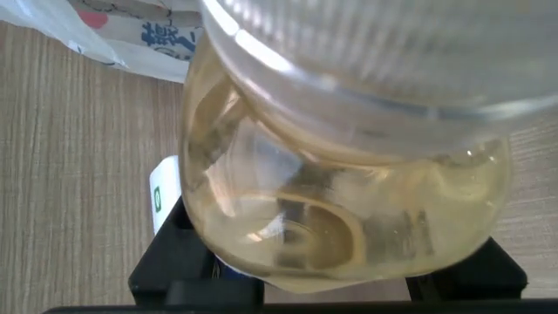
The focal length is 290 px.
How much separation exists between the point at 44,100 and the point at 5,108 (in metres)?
0.02

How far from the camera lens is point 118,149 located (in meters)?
0.23

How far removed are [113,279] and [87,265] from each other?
20 millimetres

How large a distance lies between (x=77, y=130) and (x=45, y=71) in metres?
0.05

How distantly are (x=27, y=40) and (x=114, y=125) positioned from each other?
0.09 m

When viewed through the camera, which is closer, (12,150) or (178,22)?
(12,150)

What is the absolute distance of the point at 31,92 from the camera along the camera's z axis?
0.695ft

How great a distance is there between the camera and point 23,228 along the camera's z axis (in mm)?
185

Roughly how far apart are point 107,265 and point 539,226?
15.79 inches

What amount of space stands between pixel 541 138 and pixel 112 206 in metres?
0.41

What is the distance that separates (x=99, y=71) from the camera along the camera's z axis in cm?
24.0

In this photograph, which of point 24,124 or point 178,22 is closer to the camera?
point 24,124

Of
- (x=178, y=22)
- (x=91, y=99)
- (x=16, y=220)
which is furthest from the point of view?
(x=178, y=22)

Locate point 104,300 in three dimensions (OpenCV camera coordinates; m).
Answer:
(-0.119, 0.100, 0.192)

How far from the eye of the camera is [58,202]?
0.650 ft

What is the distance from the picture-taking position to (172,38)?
0.27m

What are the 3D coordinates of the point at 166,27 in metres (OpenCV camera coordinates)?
(-0.108, -0.124, 0.274)

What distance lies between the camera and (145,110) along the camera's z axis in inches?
9.79

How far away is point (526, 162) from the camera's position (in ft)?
0.98

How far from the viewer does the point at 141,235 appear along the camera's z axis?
21.7 centimetres

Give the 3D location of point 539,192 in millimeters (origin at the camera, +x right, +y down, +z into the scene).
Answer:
(268, 39, 291)

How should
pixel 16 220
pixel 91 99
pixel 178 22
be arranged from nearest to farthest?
pixel 16 220, pixel 91 99, pixel 178 22
